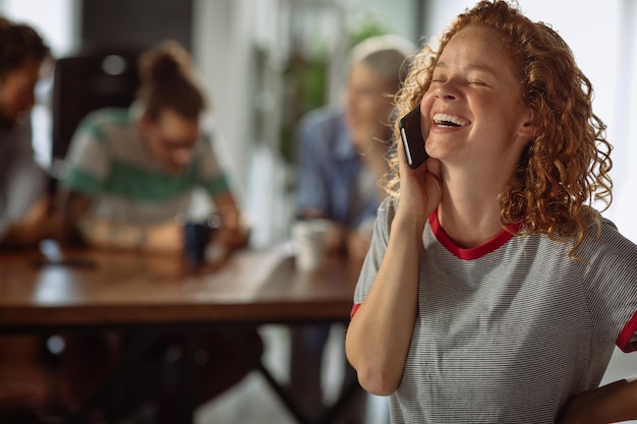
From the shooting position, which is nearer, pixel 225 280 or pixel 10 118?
pixel 225 280

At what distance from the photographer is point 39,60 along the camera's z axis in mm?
2650

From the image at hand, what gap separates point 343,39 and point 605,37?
2.50 m

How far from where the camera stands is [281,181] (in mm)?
6684

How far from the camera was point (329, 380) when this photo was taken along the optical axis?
4082 mm

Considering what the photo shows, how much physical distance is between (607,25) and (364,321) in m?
4.11

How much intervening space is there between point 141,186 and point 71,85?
115 cm

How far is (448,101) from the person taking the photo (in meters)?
1.07

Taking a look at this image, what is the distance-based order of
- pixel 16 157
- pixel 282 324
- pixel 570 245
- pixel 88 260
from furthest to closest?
1. pixel 16 157
2. pixel 88 260
3. pixel 282 324
4. pixel 570 245

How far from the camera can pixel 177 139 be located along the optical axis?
9.46ft

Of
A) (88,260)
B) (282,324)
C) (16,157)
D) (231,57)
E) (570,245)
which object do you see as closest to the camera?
(570,245)

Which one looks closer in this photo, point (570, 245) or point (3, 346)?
point (570, 245)

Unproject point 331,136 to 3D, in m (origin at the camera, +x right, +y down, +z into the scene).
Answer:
(0.05, -0.28, 3.06)

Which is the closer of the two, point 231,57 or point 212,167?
point 212,167

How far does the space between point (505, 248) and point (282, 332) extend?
4.17 meters

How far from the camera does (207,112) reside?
116 inches

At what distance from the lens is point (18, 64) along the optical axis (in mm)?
2611

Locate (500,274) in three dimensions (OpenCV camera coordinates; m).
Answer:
(0.24, 0.08, 1.08)

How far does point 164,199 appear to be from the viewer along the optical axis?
3094 mm

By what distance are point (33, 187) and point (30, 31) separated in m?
0.57

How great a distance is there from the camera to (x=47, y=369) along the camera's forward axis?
102 inches

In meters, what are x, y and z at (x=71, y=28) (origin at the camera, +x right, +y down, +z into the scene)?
(-1.85, -1.37, 6.15)

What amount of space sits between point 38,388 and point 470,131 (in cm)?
191
